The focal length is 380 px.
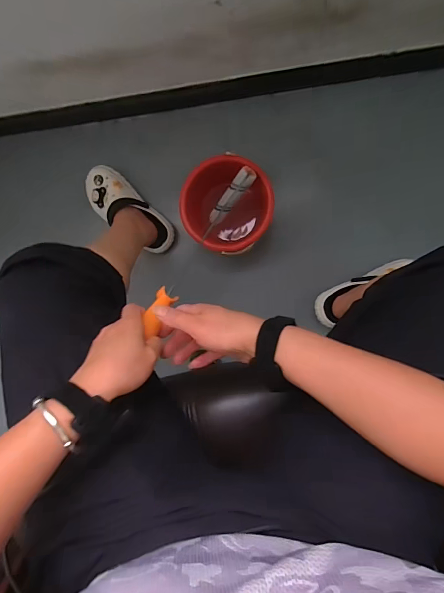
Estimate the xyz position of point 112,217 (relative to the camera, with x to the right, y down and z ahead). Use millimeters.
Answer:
(-241, -173, 837)

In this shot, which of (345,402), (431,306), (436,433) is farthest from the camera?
(431,306)

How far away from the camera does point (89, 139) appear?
1.025 m

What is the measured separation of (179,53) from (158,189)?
33.5 cm

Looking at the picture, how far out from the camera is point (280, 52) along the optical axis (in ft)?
2.452

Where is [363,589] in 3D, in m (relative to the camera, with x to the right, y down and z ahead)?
(0.083, 0.171, 0.223)

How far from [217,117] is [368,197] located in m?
0.462

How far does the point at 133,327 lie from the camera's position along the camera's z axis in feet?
1.340

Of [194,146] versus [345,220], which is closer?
[194,146]

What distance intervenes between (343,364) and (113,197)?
676mm

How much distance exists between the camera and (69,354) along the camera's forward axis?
0.497 metres

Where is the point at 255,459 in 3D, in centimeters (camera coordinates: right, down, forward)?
(3.9, 19.1, 44.7)

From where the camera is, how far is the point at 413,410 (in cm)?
31.1

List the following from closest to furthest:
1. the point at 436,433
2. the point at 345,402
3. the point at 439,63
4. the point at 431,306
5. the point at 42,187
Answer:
the point at 436,433
the point at 345,402
the point at 431,306
the point at 439,63
the point at 42,187

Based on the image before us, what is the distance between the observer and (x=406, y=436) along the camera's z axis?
0.312 metres

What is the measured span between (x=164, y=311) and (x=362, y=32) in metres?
0.731

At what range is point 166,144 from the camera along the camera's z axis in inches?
38.30

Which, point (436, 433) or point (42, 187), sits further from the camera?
point (42, 187)

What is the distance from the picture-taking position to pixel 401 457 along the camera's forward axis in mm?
316

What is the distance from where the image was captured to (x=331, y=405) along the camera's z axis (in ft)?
1.133

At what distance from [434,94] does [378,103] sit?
13.4 centimetres

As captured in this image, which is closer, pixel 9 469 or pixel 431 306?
pixel 9 469

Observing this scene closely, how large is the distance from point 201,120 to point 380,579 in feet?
3.066
